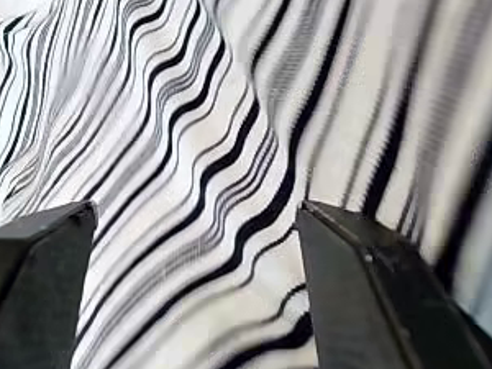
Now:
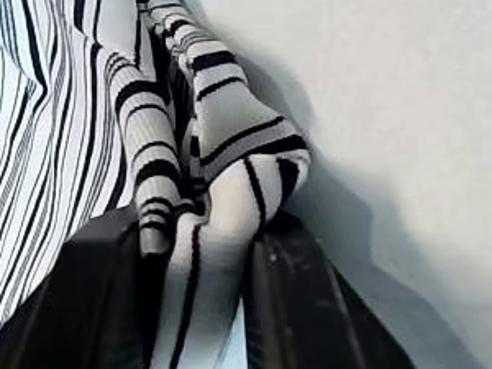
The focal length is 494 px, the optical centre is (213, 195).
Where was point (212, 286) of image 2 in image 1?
moved
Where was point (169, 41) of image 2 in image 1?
out of view
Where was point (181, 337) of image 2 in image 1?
moved
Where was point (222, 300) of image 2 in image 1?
moved
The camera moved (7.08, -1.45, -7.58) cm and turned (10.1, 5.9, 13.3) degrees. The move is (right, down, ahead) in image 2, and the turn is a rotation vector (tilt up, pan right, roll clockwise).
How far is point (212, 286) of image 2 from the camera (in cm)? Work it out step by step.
Match in image 1: it moved, so can't triangulate
Depth ≈ 8.2 cm
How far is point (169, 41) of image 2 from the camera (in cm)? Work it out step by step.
Match in image 1: out of view, so can't triangulate
Depth ≈ 11.1 cm
